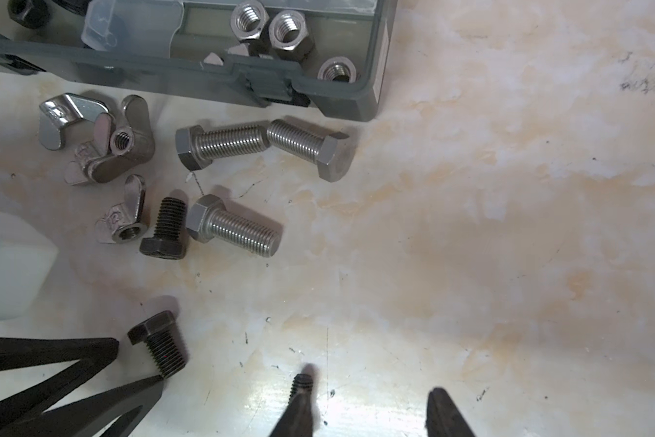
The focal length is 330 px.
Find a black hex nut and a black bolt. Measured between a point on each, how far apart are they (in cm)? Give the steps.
Black hex nut: at (27, 9), depth ≈ 23.6 cm
Black bolt: at (164, 245), depth ≈ 19.6 cm
Gap across the image ≈ 20.0 cm
Depth gap = 23.6 - 19.6 = 4.0 cm
Straight-line distance = sqrt(gap across the image^2 + depth gap^2) = sqrt(20.0^2 + 4.0^2) = 20.4 cm
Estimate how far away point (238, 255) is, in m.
0.208
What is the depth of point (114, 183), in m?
0.228
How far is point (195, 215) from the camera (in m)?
0.190
